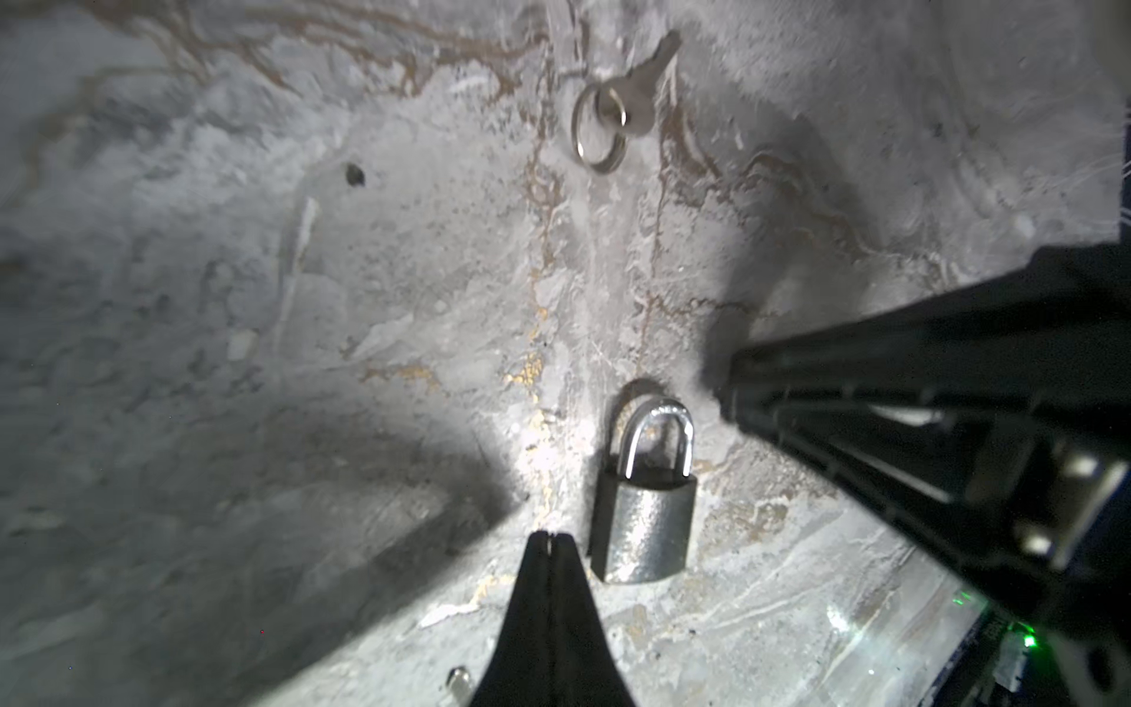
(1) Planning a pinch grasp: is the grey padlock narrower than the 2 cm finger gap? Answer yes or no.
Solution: No.
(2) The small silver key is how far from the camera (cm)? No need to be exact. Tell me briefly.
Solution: The camera is 11 cm from the small silver key.
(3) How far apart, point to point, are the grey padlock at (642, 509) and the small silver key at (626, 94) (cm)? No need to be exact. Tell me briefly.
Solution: About 11 cm apart.
